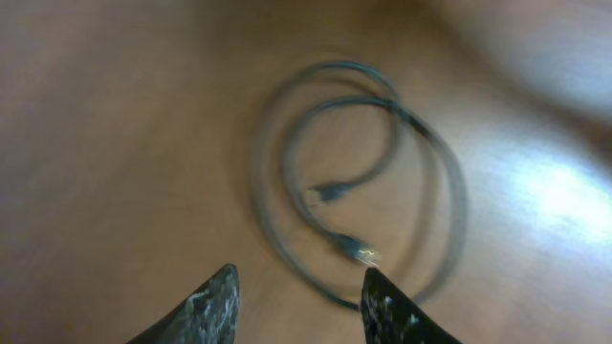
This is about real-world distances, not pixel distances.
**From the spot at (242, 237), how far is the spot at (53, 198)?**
165 mm

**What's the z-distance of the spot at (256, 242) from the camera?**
255 mm

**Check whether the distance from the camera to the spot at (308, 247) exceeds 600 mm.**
nope

